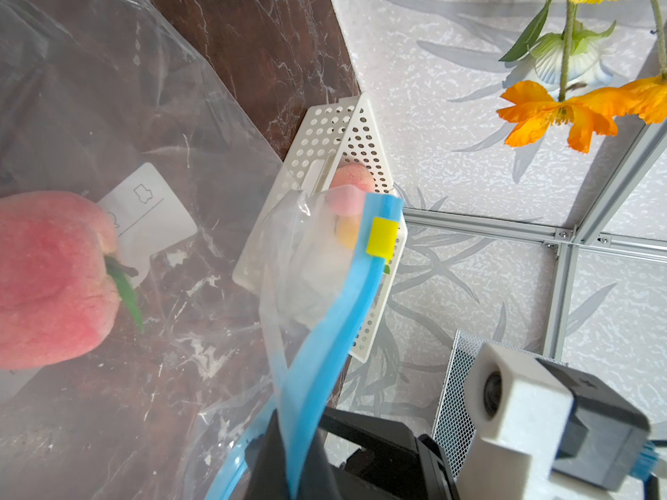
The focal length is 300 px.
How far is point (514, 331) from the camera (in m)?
0.676
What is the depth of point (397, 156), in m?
0.695
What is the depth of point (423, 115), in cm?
56.2
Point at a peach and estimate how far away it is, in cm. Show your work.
Position in the image: (16, 299)
Endpoints: (13, 195), (20, 368)
Size in pixels = √((20 - 13)² + (368 - 195)²) = 173 px
Physical size ≈ 10.5 cm
Depth = focal length × physical size / size in pixels = 300 × 10.5 / 173 = 18.2 cm
